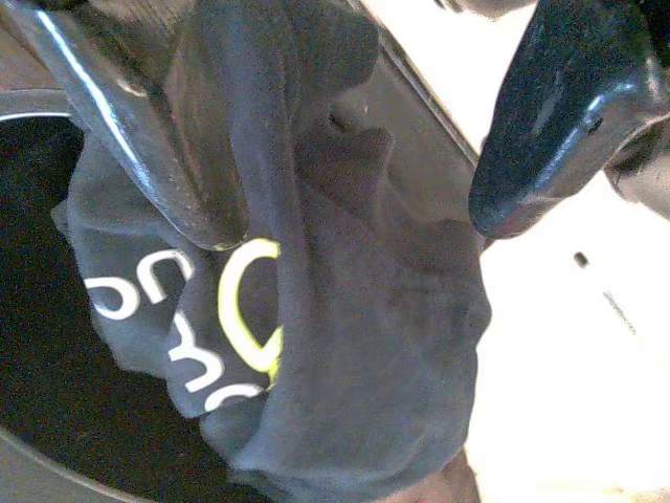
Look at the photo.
Query: How far is the point at (488, 152) located from the garment at pixel (345, 345)? Round it.
Result: About 10 cm
Query: Please give distance of the point at (204, 181) from the point at (440, 296). Round it.
Result: About 14 cm
Query: So how far away from us is the garment at pixel (345, 345) in this picture? Round it.
Result: About 17 cm
Query: At what distance from the camera does the point at (488, 152) appear? Round it.
Result: About 9 cm
Query: What's the range from the camera to the point at (249, 372)? Round it.
Result: About 17 cm
Query: distance from the point at (249, 372) to the point at (306, 456)? Round it.
Result: About 4 cm
Query: Estimate the camera's range to the point at (520, 188). Round it.
Result: About 8 cm
Query: How distant is the point at (520, 188) from the point at (184, 144)? Round it.
Result: About 6 cm
